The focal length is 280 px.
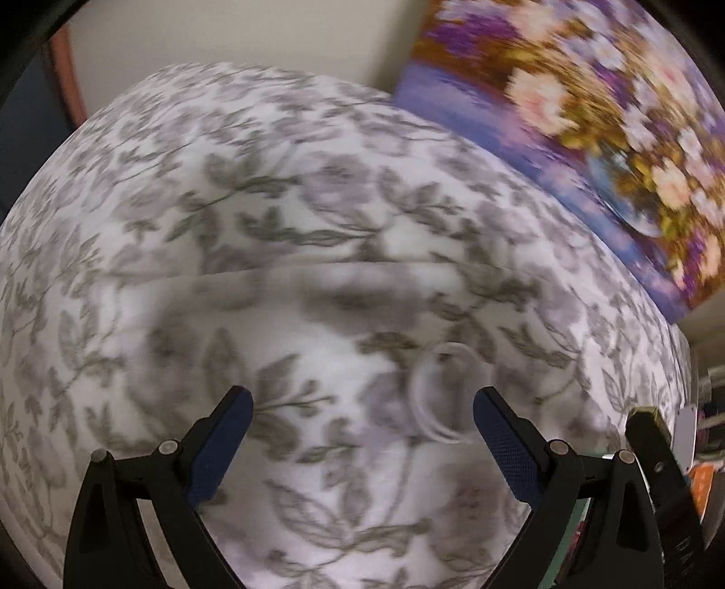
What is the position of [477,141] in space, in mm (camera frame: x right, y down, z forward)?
(136, -199, 262)

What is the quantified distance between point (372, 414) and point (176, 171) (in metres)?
0.254

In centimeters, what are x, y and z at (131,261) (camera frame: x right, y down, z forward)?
(-17.0, -3.7, 15.1)

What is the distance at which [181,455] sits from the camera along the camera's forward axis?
61mm

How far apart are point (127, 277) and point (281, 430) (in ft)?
0.504

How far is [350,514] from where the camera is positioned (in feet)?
0.416

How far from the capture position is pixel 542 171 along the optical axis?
248 mm

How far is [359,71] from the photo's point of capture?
27.9 cm

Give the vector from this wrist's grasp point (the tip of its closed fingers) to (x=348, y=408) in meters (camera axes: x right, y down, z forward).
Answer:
(-0.007, 0.020, 0.018)

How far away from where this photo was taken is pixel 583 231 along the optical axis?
0.834 feet

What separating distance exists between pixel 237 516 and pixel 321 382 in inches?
3.86

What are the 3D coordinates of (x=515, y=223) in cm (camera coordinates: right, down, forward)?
(14.6, -8.3, 22.5)

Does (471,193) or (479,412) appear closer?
(479,412)

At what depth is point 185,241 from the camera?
16.5 cm

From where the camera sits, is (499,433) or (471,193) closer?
(499,433)

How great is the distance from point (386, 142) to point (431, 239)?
11.8 cm

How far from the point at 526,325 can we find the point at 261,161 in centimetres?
25.3

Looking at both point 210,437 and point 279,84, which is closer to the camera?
point 210,437

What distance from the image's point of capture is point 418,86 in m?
0.237

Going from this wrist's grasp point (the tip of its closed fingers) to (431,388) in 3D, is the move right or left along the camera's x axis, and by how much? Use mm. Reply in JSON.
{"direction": "right", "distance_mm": 43}

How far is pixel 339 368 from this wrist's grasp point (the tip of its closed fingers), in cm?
2.8

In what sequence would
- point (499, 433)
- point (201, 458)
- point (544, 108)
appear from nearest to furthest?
point (201, 458)
point (499, 433)
point (544, 108)

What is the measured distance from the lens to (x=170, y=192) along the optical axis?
17.7 centimetres

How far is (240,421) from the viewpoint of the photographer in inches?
3.72

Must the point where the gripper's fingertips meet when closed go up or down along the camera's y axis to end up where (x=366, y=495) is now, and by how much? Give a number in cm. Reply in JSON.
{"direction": "down", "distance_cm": 6.9}

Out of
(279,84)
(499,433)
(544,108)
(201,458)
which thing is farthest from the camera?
(279,84)

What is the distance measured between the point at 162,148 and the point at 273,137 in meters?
0.123
